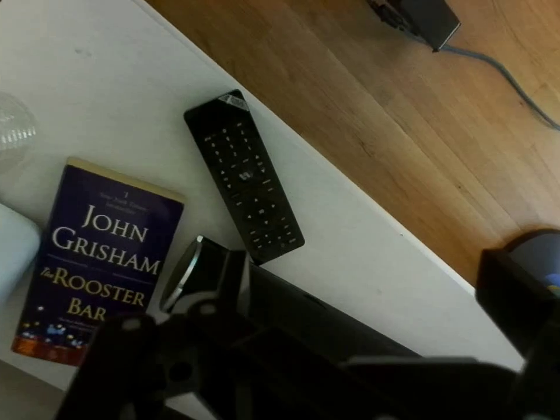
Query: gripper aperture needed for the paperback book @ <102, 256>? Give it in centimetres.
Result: 10.5 centimetres
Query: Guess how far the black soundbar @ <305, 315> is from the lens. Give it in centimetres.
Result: 41.6 centimetres
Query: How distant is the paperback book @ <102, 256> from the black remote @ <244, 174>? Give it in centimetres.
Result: 14.8 centimetres
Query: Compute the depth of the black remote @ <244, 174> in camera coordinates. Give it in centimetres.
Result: 38.9 centimetres
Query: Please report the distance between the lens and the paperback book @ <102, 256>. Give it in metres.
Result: 0.386 metres
